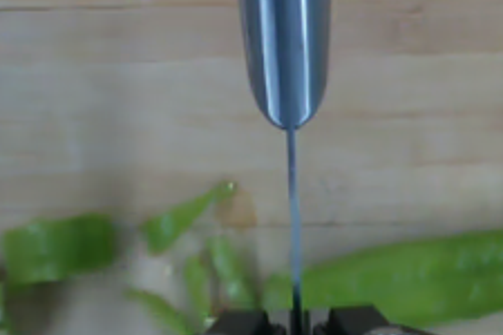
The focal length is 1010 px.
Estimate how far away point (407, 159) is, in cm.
36.3
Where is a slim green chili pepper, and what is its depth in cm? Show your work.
Location: (54, 249)
Edges: (5, 257), (115, 239)
Size in pixels = √((115 - 5)² + (257 - 239)²) = 111 px
Physical size ≈ 3.8 cm
Distance = focal length × physical size / size in pixels = 1010 × 3.8 / 111 = 34.6 cm
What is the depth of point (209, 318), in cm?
35.9
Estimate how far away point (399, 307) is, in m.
0.34
